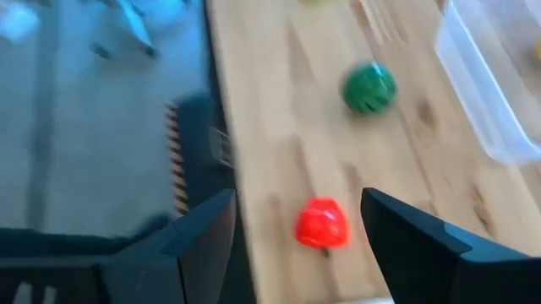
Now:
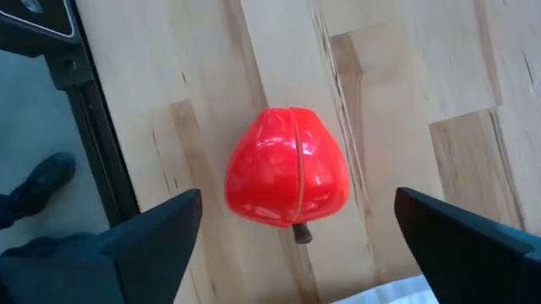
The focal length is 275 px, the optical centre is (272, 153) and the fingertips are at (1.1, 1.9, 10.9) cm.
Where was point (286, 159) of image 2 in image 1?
[321, 218]
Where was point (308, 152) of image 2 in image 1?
[331, 216]
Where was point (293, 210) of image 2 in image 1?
[322, 240]
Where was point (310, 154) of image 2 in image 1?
[331, 217]
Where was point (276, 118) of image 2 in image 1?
[318, 202]
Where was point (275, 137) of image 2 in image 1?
[316, 209]
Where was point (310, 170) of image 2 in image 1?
[330, 224]
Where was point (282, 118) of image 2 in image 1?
[320, 202]
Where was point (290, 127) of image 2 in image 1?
[323, 206]
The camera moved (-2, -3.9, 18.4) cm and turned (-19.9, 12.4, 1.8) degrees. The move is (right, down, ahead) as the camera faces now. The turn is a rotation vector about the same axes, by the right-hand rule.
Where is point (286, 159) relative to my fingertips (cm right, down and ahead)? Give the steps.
In image 1: (321, 218)
Lens distortion: small
With the camera's turn undone = (321, 218) rotated by (19.9, -12.4, -1.8) degrees = (260, 120)
Shift in y = 120 - 159 = -39 px
Pixels from centre = 120 - 153 = -33 px
Depth = (focal length × move down - pixels from centre × move ahead) / shift = (275 × (-3.9) - (-33) × 18.4) / (-39) = (-1072.5 - (-607.2)) / (-39) = -465.3 / (-39) = 11.9 cm
Right of the camera = (x - centre x) × depth / focal length = (286 - 272) × 11.9 / 275 = 0.6 cm
Down from the camera = (y - centre y) × depth / focal length = (159 - 153) × 11.9 / 275 = 0.3 cm
Offset = (right, down, depth) - fingertips = (0.6, 0.3, 11.9) - (1.1, 1.9, 10.9) = (-0.5, -1.6, 1.0) cm
Would closing now pinch that exact spot? maybe
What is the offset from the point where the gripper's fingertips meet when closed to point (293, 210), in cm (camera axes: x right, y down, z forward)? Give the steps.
In image 1: (322, 240)
Lens distortion: small
With the camera's turn undone = (322, 240) rotated by (19.9, -12.4, -1.8) degrees = (262, 140)
Shift in y = 140 - 210 = -70 px
Pixels from centre = 140 - 153 = -13 px
Depth = (focal length × move down - pixels from centre × move ahead) / shift = (275 × (-3.9) - (-13) × 18.4) / (-70) = (-1072.5 - (-239.2)) / (-70) = -833.3 / (-70) = 11.9 cm
Right of the camera = (x - centre x) × depth / focal length = (293 - 272) × 11.9 / 275 = 0.9 cm
Down from the camera = (y - centre y) × depth / focal length = (210 - 153) × 11.9 / 275 = 2.5 cm
Offset = (right, down, depth) - fingertips = (0.9, 2.5, 11.9) - (1.1, 1.9, 10.9) = (-0.2, 0.6, 1.0) cm
Would closing now pinch that exact spot? maybe
